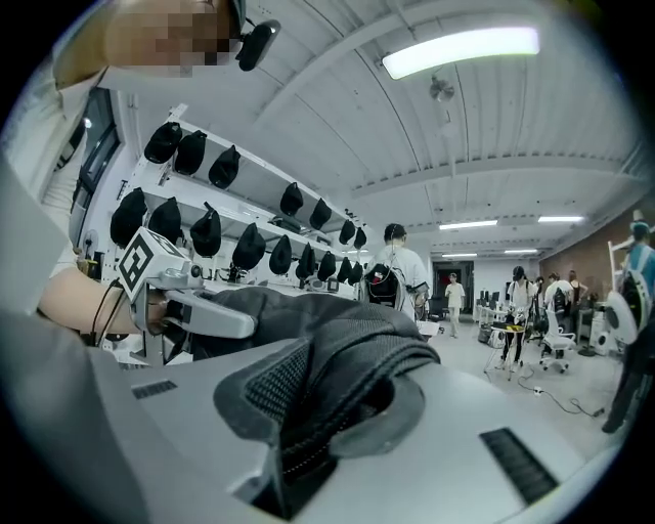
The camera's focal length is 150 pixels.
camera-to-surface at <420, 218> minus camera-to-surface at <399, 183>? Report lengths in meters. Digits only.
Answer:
1.21
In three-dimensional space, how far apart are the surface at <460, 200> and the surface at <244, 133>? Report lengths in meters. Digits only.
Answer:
3.77
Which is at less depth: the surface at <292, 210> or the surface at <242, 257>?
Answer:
surface at <242, 257>
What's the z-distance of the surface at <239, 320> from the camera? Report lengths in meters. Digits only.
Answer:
0.13
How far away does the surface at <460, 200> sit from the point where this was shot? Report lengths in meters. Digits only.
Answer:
2.29
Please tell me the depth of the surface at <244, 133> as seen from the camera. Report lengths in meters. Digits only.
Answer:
1.53
